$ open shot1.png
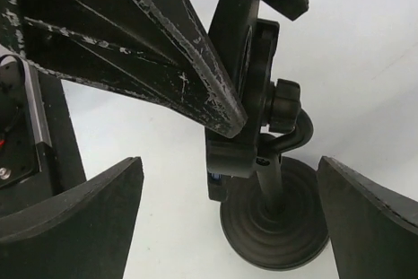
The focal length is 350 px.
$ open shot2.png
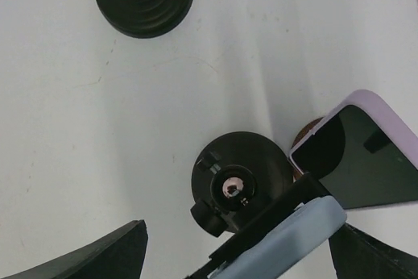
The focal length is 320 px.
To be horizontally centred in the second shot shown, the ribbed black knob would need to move right.
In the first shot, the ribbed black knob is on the right.
